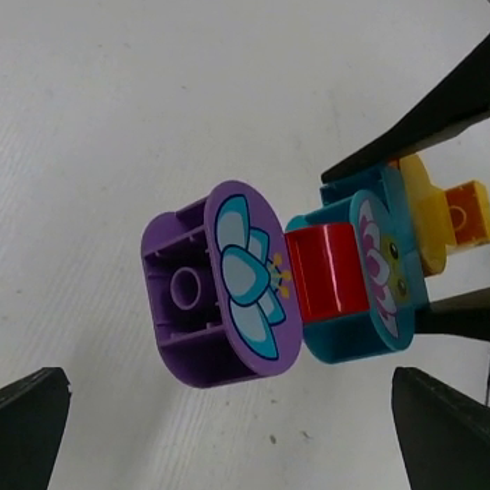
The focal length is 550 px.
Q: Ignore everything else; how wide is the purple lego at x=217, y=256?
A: About 46 millimetres.
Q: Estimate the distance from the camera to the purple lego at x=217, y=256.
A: The purple lego at x=217, y=256 sits about 158 millimetres away.
